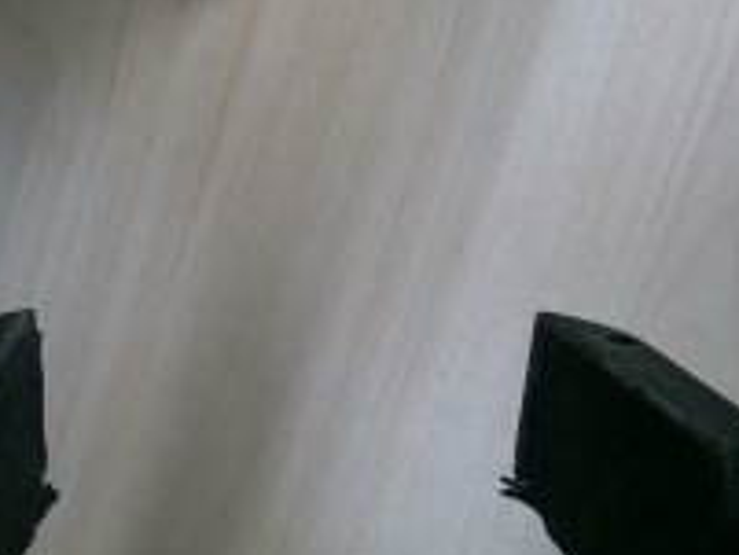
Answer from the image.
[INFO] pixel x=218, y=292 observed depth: 186 mm
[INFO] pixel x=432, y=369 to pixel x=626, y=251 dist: 54 mm
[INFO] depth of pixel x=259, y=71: 192 mm
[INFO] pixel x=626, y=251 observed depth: 204 mm
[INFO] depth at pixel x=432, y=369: 194 mm
